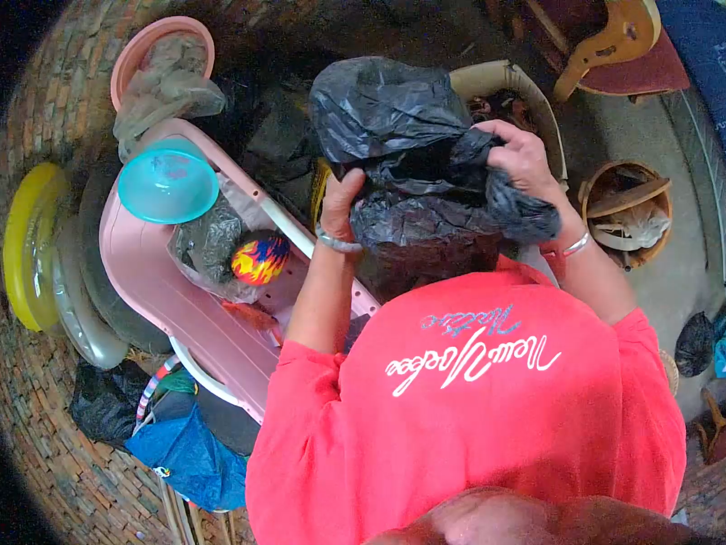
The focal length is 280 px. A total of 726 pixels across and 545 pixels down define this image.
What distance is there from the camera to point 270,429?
22.8cm

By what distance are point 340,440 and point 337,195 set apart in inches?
9.78

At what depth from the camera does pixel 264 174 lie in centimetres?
88.6

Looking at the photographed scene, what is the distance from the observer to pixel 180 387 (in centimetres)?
94.9

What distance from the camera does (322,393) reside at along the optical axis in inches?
10.05

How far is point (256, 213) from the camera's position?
0.855 meters

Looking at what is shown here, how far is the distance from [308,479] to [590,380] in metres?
0.234

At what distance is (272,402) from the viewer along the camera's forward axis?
26.5 cm

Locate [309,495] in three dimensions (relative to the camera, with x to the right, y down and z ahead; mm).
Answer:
(-47, 164, 158)

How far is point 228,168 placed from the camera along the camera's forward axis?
25.37 inches

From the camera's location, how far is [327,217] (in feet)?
1.102

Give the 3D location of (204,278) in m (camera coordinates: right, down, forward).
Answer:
(-0.561, 0.018, 0.872)

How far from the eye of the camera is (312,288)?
1.180 feet

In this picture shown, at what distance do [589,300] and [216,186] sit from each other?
34.31 inches

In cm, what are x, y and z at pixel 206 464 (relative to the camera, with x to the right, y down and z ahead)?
(-76.1, 85.6, 91.7)
